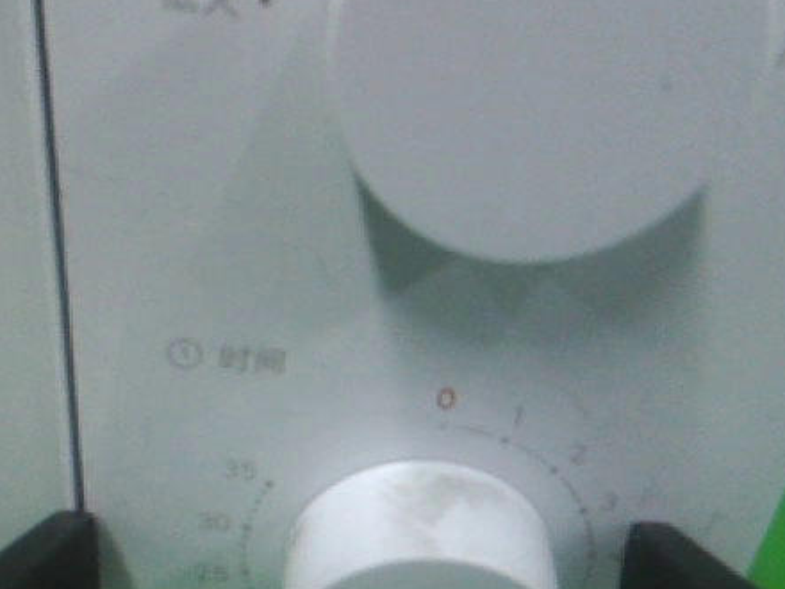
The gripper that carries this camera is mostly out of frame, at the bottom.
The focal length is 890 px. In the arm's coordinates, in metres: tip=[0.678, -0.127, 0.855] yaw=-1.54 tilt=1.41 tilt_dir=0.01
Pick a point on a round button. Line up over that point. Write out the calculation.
Round button: pixel (534, 104)
Spot straight below the gripper: (371, 581)
Gap right in the image ≈ 0.004 m
Gap up in the image ≈ -0.012 m, ignoring height (the point only appears above the landing spot because of the viewpoint)
Image right, in the arm's axes = (cos(yaw), sin(yaw)) = (cos(-1.54), sin(-1.54)) = (0.031, -1.000)
Image up, in the arm's axes = (-sin(yaw), cos(yaw)) = (1.000, 0.031)
Move = gap right × image right + gap up × image up = 0.004 × (0.031, -1.000) + (-0.012) × (1.000, 0.031) = (-0.012, -0.004) m
Goal = tip + move = (0.678, -0.127) + (-0.012, -0.004) = (0.666, -0.131) m
Distance to move = √((-0.012)² + (-0.004)²) = 0.013 m
Lined up already (within 0.02 m)? 0.013 < 0.02, so yes
